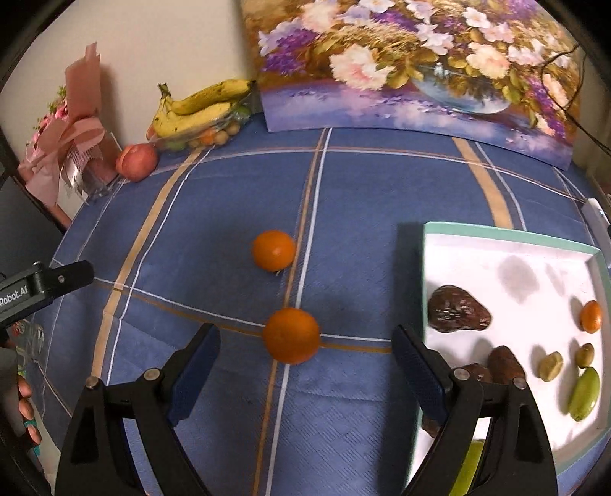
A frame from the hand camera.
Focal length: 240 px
> Quick one: depth of the spot at column 457, row 206, in centimeters? A rough figure will do. Leave out the unit.
20
> which one closer to camera, the spot at column 198, row 96 or the spot at column 417, row 175?
spot at column 417, row 175
> Along the viewing direction, how far away is the spot at column 181, row 140, in centimeters? A rough figure will do. Leave out the unit.
34
> Find the distance between the spot at column 387, row 341 and the camera. Report lengths in centimeters. A rough figure will do. Leave out the unit.
16
